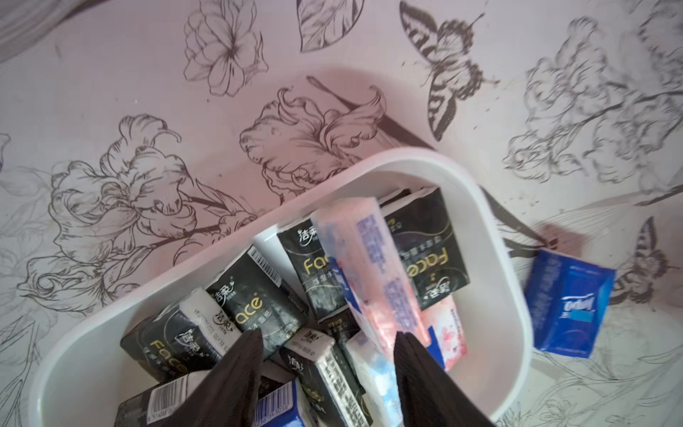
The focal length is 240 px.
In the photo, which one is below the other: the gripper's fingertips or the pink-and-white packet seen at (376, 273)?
the gripper's fingertips
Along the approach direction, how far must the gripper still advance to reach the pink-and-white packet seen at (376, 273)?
3 centimeters
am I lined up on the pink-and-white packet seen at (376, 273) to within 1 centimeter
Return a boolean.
false
